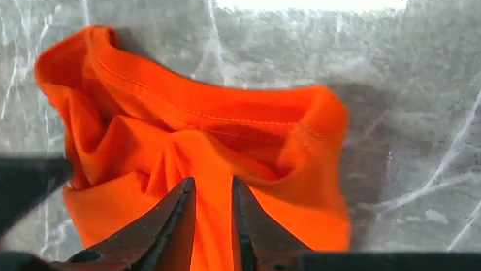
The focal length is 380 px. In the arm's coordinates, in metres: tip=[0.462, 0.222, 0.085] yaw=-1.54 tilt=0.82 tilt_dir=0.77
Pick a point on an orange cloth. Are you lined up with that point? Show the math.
Orange cloth: pixel (147, 126)
Going straight down, the gripper lands at: (280, 149)
Error right in the picture ≈ -0.092 m
Error up in the picture ≈ -0.002 m
Picture right, in the arm's axes = (cos(yaw), sin(yaw)) = (cos(-1.54), sin(-1.54)) = (0.031, -1.000)
Picture up, in the arm's axes = (-sin(yaw), cos(yaw)) = (1.000, 0.031)
Move = error right * picture right + error up * picture up = -0.092 * (0.031, -1.000) + (-0.002) * (1.000, 0.031) = (-0.005, 0.092) m
Goal = tip + move = (0.462, 0.222) + (-0.005, 0.092) = (0.457, 0.314) m
Distance to move = sqrt((-0.005)^2 + 0.092^2) = 0.092 m
Lined up (within 0.02 m)? 0.092 >= 0.02, so no
